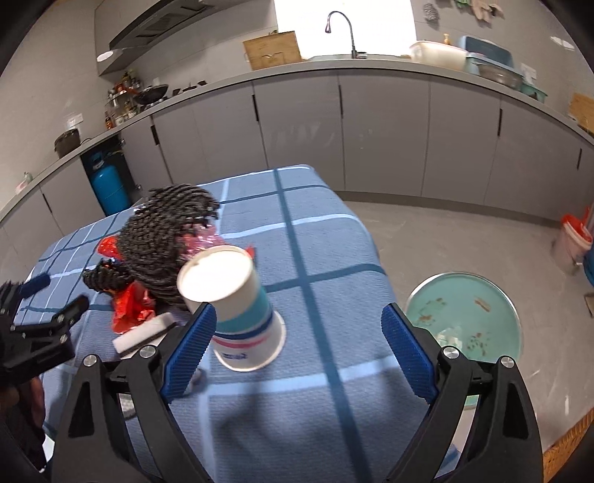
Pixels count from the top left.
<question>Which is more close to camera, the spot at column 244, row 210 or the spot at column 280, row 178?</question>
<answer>the spot at column 244, row 210</answer>
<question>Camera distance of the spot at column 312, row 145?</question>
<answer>1.102 meters</answer>
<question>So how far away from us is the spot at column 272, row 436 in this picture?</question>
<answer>0.120 meters</answer>
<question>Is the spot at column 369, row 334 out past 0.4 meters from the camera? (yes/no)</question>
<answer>no</answer>
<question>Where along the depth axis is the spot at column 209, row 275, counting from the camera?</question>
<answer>0.138 meters</answer>
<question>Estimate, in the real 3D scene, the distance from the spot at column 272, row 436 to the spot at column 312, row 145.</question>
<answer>1.178 meters</answer>
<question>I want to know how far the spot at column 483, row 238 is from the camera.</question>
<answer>0.903 meters</answer>
